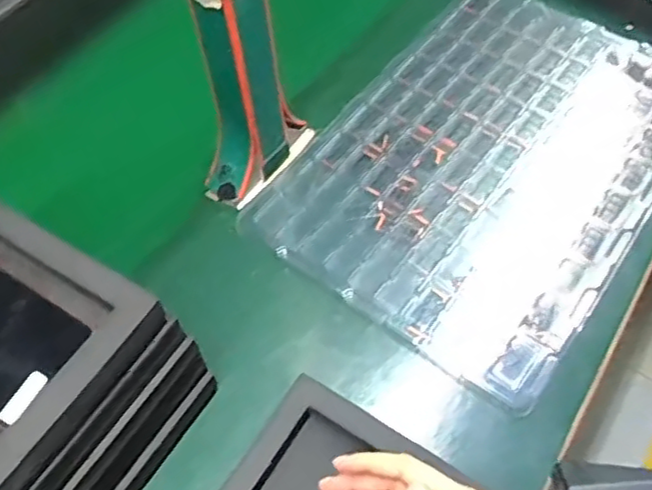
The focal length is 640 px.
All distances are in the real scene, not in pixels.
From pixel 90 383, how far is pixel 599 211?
0.47 m

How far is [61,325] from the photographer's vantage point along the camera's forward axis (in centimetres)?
40.8

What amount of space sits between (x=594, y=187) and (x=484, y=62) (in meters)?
0.20

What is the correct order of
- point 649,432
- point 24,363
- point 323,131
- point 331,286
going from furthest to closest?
1. point 649,432
2. point 323,131
3. point 331,286
4. point 24,363

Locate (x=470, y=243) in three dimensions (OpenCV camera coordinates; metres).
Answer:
(0.132, -0.001, 0.591)

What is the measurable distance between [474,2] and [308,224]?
384mm

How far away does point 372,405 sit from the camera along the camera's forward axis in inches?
20.92

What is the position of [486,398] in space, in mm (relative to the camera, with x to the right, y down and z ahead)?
(129, 123, 521)

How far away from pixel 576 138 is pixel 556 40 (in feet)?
0.50

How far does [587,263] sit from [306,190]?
26.8 centimetres

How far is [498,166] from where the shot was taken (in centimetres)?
63.9

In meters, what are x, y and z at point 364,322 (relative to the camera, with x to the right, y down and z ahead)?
(0.033, 0.067, 0.557)

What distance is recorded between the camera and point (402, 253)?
58.8cm

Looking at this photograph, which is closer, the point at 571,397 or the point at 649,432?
the point at 571,397

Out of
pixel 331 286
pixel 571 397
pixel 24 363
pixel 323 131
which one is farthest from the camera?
pixel 323 131

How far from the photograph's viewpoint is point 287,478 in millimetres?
499

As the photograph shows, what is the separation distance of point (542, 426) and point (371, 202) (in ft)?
0.82

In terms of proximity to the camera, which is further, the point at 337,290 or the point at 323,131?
the point at 323,131

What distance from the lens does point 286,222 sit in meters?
0.61

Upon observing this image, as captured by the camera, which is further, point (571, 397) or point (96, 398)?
point (571, 397)

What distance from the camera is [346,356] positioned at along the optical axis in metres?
0.55

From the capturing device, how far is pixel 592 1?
30.56 inches

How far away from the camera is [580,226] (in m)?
0.59
